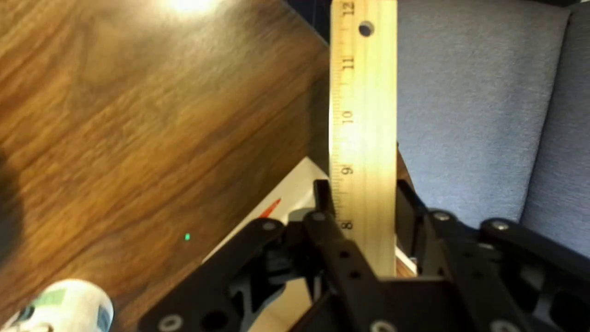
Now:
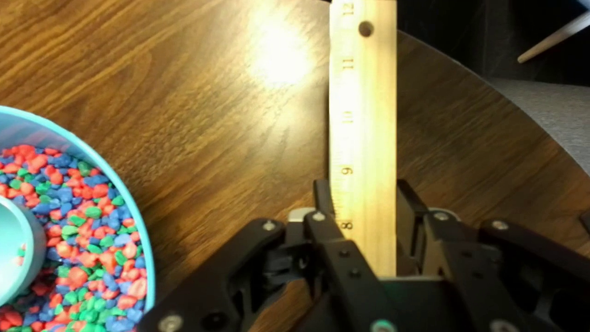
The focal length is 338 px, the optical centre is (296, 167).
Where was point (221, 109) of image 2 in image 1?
[12, 20]
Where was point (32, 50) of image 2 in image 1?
out of view
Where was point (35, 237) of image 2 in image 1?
out of view
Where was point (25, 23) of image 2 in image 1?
out of view
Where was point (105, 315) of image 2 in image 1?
out of view
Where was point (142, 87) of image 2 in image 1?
out of view
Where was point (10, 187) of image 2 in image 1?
out of view
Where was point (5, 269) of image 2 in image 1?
out of view
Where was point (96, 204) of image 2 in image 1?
out of view
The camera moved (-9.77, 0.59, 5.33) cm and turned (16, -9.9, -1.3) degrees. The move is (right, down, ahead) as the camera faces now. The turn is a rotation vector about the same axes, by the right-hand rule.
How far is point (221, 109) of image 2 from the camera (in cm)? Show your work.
Match in image 1: (12, 20)
Lens distortion: small
Corrected for the turn = (12, 20) rotated by (-16, 9.9, 1.3) degrees = (117, 128)
Parallax in x = 117 - 221 = -104 px
Pixels from centre = 117 - 296 = -179 px
Depth = (focal length × move right - pixels from centre × move ahead) / parallax = (338 × (-9.77) - (-179) × 5.33) / (-104) = (-3302.26 - (-954.07)) / (-104) = -2348.19 / (-104) = 22.6 cm
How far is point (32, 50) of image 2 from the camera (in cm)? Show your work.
Match in image 1: out of view, so can't triangulate
Estimated depth ≈ 22.5 cm
